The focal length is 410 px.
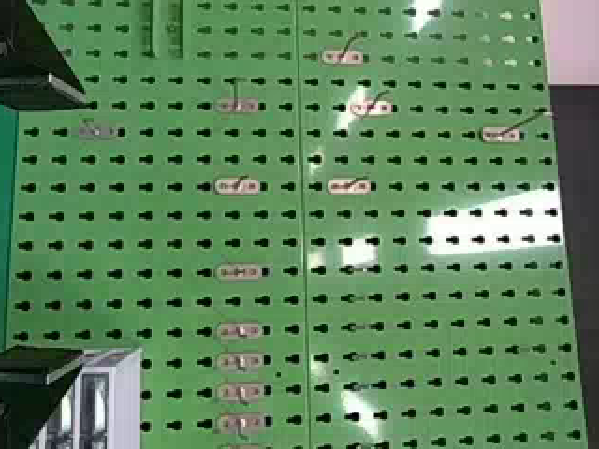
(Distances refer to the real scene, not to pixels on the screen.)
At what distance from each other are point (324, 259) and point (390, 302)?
139 mm

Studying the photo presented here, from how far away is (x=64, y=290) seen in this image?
643 millimetres

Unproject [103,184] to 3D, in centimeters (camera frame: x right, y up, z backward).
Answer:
(-34.1, 7.0, -67.6)

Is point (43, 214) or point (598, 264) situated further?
point (598, 264)

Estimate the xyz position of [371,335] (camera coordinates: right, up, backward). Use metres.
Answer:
(0.124, -0.195, -0.718)

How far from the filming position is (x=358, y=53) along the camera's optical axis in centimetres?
78.2

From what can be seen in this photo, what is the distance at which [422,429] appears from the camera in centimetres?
71.2

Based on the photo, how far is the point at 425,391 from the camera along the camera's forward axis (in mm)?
722

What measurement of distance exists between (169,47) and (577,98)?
860mm

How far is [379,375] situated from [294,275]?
22.4cm

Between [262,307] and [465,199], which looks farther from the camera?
[465,199]

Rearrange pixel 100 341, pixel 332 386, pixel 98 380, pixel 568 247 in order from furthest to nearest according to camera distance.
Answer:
pixel 568 247 > pixel 332 386 > pixel 100 341 > pixel 98 380

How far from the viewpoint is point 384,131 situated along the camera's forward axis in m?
0.769

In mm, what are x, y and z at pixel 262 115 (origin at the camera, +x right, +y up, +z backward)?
(-68, 200, -736)

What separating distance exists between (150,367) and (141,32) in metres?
0.603

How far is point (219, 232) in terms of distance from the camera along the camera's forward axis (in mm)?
698

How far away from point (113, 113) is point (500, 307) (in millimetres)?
783

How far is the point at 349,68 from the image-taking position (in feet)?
2.541

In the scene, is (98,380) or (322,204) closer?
(98,380)

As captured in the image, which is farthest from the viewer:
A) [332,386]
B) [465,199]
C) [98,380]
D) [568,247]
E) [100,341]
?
[568,247]

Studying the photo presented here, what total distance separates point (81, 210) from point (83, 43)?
308 mm

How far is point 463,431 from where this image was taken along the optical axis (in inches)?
28.47

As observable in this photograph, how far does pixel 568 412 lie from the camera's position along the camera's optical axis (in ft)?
2.490
